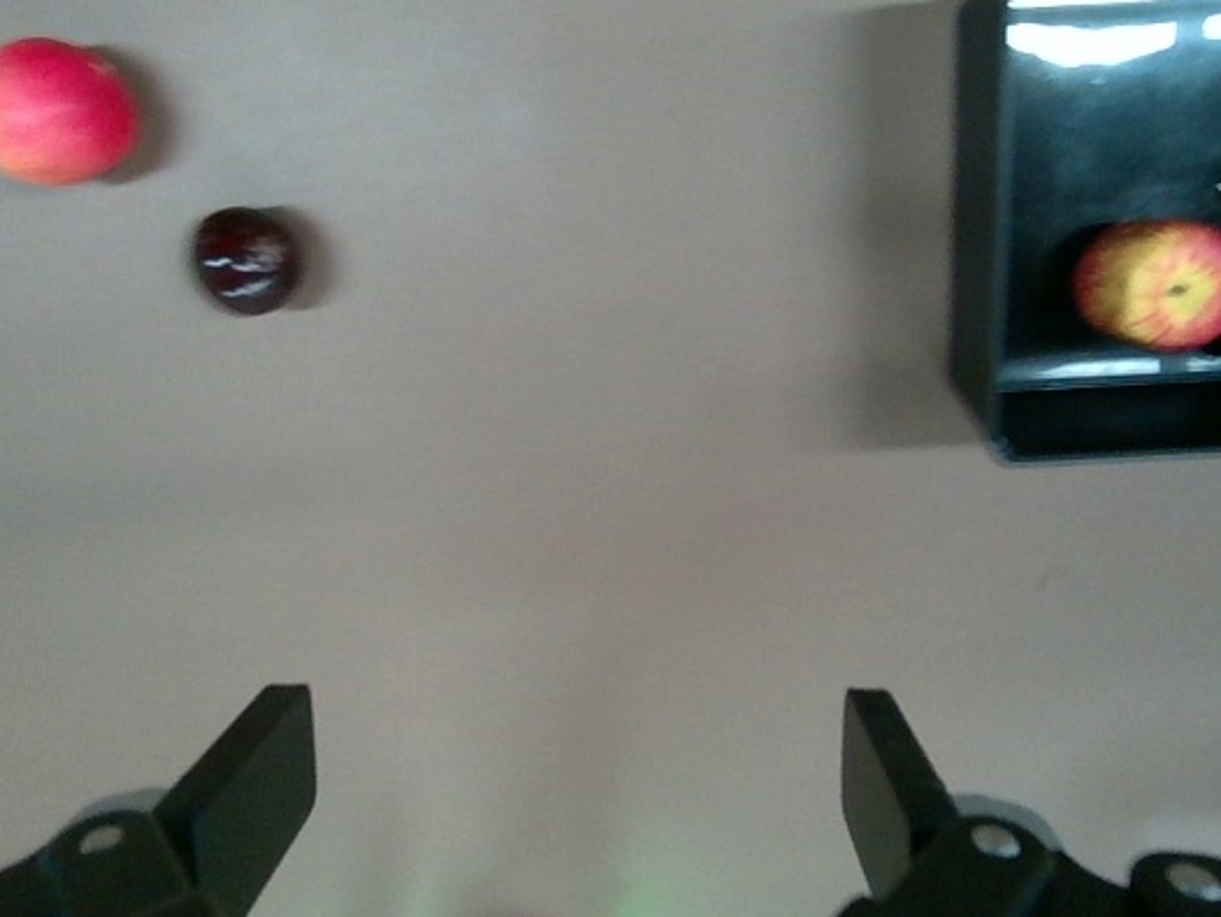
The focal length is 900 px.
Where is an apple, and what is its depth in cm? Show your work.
Position in the image: (1154, 282)
Edges: (1160, 219), (1160, 349)
Size in the image = 349 − 219 = 130 px
True size ≈ 6.6 cm
Distance from the camera = focal length × true size / size in the image = 900 × 6.6 / 130 = 45.7 cm
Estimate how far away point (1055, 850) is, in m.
0.105
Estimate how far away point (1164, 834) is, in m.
0.612
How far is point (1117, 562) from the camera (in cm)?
56.0
